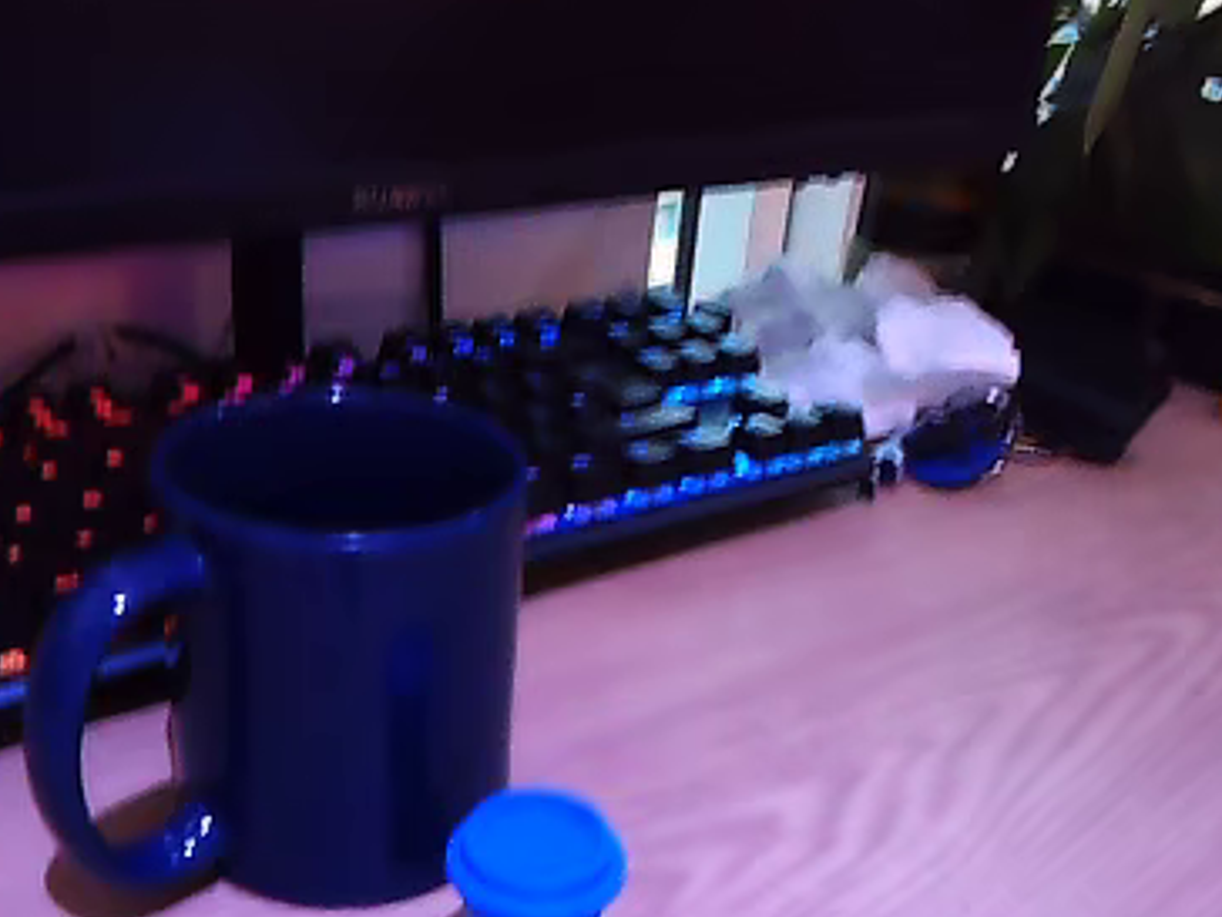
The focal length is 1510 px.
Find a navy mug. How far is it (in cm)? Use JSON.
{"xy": [334, 643], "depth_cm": 30.9}
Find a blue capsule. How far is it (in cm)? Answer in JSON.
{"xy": [535, 891], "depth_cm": 29.6}
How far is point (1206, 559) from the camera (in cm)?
52.8
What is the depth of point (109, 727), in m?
0.403
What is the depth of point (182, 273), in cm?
55.7
